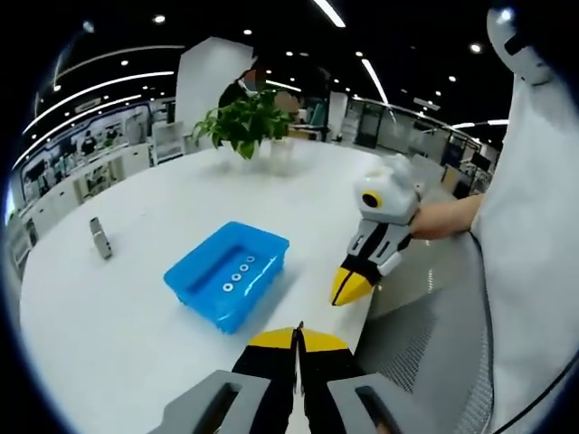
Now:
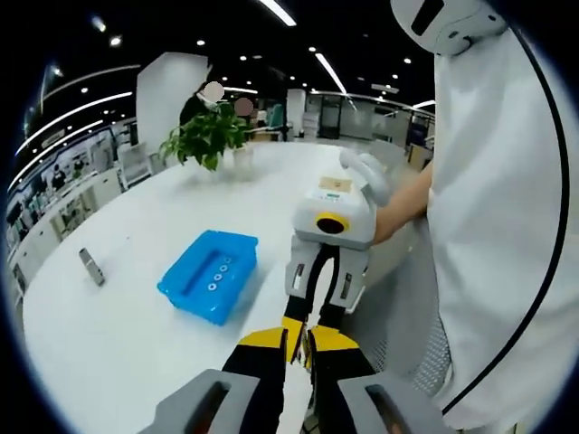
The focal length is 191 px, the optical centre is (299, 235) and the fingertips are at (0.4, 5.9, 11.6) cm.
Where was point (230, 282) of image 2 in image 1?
[249, 285]
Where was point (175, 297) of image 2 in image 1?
[182, 292]
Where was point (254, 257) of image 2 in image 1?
[281, 261]
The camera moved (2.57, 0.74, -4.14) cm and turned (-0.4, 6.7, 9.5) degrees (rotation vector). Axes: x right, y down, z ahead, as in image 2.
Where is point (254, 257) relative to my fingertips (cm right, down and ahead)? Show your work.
In image 1: (281, 261)
Lens distortion: small
Corrected for the turn = (281, 261) rotated by (0.4, -6.7, -9.5) degrees = (263, 265)
Disparity in x = 263 - 254 = 9 px, too small to triangulate
Depth by eye: about 34.6 cm
Right of the camera: about -8.4 cm
Down from the camera: about 4.0 cm
From the fingertips = (right, down, depth) - fingertips = (-8.4, 4.0, 34.6) - (0.4, 5.9, 11.6) = (-8.8, -1.9, 23.0) cm
Is that point where the fingertips would close? no
